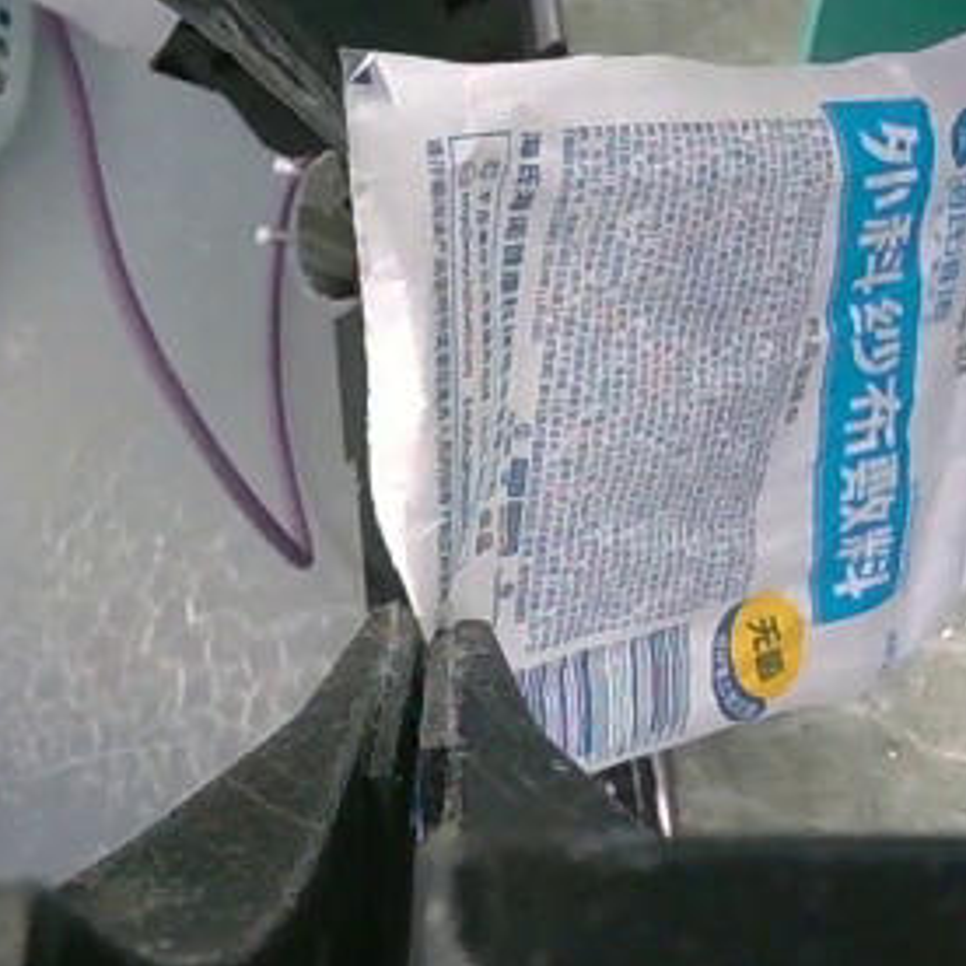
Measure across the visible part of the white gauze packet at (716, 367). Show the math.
Actual size ≈ 7.9 cm
Edges: (704, 65), (731, 726)
Apparent size = √((731 - 704)² + (726 - 65)²) = 662 px
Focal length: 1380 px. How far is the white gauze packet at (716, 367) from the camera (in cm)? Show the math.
Distance = focal length · actual size / apparent size = 1380 · 7.9 / 662 = 16.5 cm
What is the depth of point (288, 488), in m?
0.56
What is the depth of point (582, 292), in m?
0.14
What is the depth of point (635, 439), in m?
0.15
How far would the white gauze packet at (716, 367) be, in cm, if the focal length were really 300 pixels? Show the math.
Distance = focal length · actual size / apparent size = 300 · 7.9 / 662 = 3.6 cm
